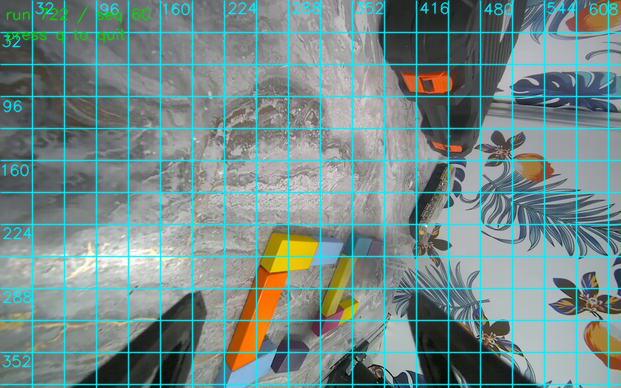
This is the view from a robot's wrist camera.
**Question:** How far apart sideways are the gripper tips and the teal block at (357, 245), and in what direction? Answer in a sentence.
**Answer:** Lining my fingers up with the teal block at (357, 245) takes a sideways move of 8 centimetres to the right.

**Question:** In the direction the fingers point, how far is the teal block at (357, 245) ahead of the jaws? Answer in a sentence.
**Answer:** Only counting the approach direction, the teal block at (357, 245) is forward of the fingertip plane by 18 centimetres.

